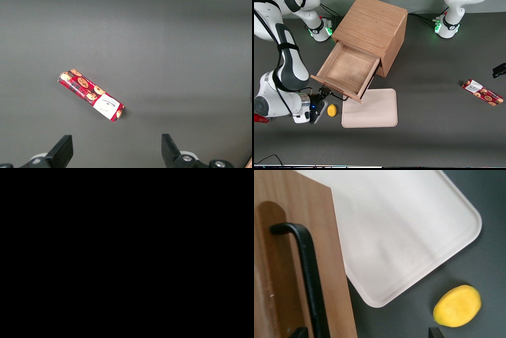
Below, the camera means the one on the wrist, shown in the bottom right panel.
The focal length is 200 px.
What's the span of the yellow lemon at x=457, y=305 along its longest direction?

8.2 cm

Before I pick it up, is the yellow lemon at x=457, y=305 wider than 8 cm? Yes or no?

no

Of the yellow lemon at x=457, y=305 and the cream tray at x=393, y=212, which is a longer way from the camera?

the cream tray

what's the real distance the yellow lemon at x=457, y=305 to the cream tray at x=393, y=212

20.3 cm

